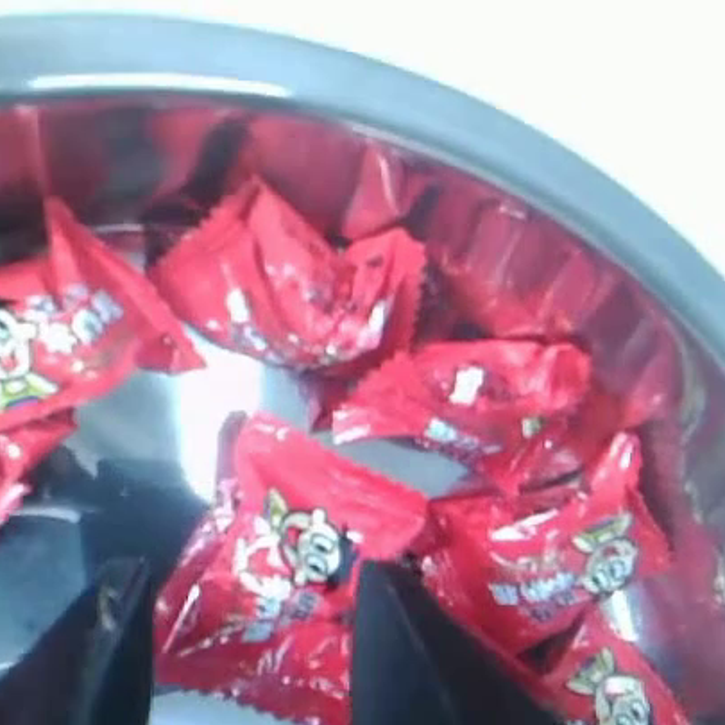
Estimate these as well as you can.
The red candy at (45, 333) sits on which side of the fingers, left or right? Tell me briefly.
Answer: I'm going with left.
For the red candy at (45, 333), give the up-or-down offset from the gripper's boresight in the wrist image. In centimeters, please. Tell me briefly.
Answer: The red candy at (45, 333) is 4.0 cm up.
